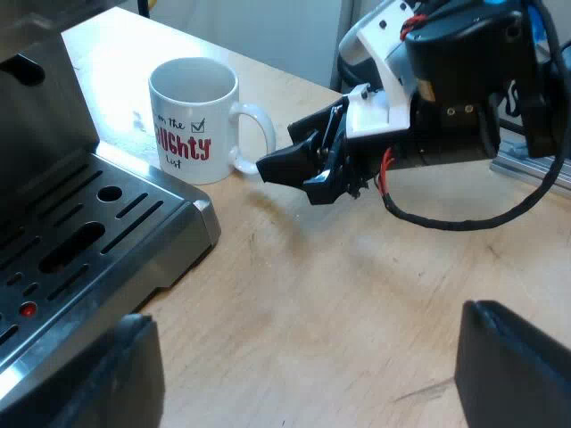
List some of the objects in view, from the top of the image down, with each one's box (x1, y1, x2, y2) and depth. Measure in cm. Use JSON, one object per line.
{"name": "silver espresso machine", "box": [0, 0, 220, 411], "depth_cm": 40.7}
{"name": "white mug", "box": [149, 57, 276, 185], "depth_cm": 46.5}

